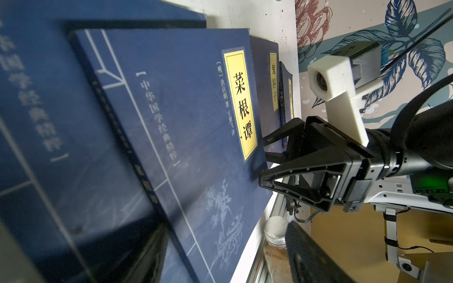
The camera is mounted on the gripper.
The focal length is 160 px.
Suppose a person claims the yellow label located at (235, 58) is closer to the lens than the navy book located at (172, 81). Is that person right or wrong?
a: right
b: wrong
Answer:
b
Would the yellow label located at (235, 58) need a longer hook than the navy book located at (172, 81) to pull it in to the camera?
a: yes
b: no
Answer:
a
